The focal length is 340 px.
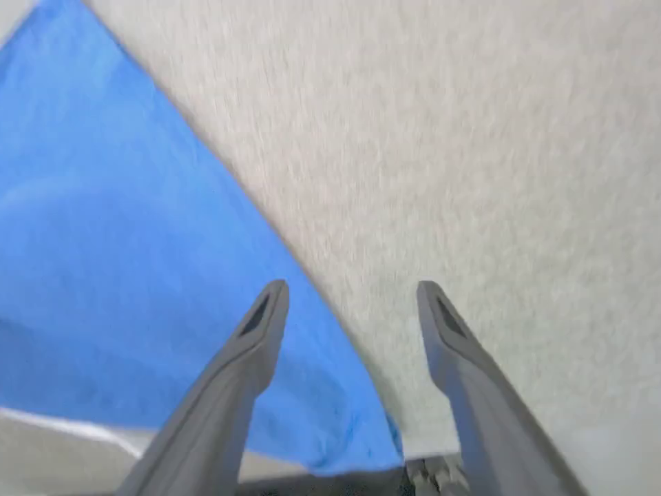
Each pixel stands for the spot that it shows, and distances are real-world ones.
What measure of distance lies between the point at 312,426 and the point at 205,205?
130mm

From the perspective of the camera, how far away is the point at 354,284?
154 mm

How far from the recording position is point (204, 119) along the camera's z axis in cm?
19.3

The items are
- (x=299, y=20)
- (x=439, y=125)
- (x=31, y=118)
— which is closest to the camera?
(x=439, y=125)

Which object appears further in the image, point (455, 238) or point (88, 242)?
point (88, 242)

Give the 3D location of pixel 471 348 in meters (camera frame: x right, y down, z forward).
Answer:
(0.032, 0.023, 0.076)

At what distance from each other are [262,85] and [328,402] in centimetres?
17.3

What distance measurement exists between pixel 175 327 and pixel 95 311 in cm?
5.2

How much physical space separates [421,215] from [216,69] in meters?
0.148

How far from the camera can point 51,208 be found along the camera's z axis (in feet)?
0.696

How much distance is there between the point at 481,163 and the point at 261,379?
0.126 meters

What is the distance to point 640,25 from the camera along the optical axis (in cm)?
14.5

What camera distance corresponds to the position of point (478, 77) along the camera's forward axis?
0.157 meters

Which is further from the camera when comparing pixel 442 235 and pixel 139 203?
pixel 139 203

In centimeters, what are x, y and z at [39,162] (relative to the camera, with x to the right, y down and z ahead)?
(-18.3, -5.4, 22.0)

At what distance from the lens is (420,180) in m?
0.154

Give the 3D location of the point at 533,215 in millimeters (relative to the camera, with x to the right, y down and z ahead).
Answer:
(86, -14, 138)

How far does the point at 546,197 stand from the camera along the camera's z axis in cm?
13.9

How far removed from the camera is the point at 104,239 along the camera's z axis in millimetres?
206

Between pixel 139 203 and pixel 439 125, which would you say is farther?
pixel 139 203

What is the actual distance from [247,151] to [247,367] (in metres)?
0.130

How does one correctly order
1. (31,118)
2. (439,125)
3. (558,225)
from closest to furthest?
(558,225) < (439,125) < (31,118)

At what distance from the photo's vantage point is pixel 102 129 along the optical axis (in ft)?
0.697
